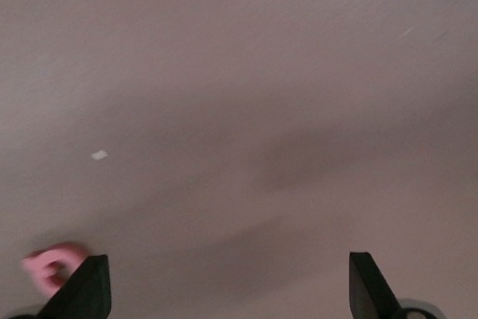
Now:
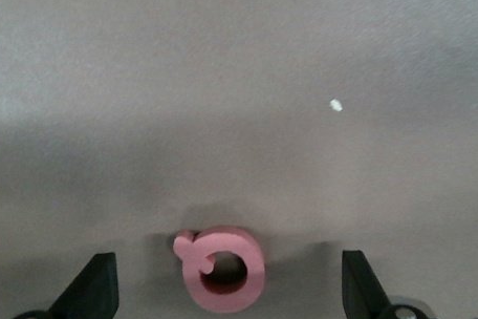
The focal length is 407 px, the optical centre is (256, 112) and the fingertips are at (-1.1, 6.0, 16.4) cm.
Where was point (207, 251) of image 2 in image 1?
[44, 262]
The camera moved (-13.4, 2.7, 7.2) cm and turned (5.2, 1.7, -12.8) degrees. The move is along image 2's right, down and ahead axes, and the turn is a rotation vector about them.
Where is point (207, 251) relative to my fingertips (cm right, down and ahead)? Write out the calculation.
In image 1: (44, 262)
Lens distortion: small
Corrected for the turn = (44, 262) rotated by (-5.2, -1.7, 12.8) degrees = (-13, 253)
Disparity in x = -13 - 207 = -220 px
Pixels from centre = -13 - 256 = -269 px
Depth = (focal length * move right - pixels from centre * move ahead) / disparity = (407 * (-13.4) - (-269) * 7.2) / (-220) = (-5453.8 - (-1936.8)) / (-220) = -3517 / (-220) = 16.0 cm
Right of the camera = (x - centre x) * depth / focal length = (207 - 256) * 16.0 / 407 = -1.9 cm
Down from the camera = (y - centre y) * depth / focal length = (251 - 112) * 16.0 / 407 = 5.5 cm
Offset = (right, down, depth) - fingertips = (-1.9, 5.5, 16.0) - (-1.1, 6.0, 16.4) = (-0.8, -0.5, -0.4) cm
If I closed now, would that point be between the fingertips? yes
